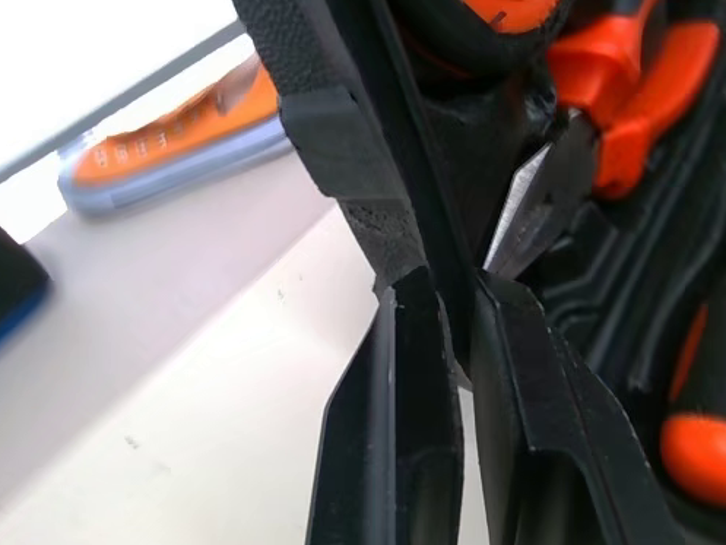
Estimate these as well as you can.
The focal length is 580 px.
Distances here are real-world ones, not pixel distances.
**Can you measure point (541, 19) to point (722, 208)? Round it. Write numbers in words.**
Nine centimetres

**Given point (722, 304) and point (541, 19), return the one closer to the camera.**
Point (541, 19)

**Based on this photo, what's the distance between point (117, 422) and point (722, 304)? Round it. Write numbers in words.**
Twenty-three centimetres

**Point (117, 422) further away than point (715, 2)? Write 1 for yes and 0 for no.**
1

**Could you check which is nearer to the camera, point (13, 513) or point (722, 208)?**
Point (722, 208)

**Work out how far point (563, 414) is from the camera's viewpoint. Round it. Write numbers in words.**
Six centimetres

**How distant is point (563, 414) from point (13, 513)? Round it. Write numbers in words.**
Twenty-four centimetres

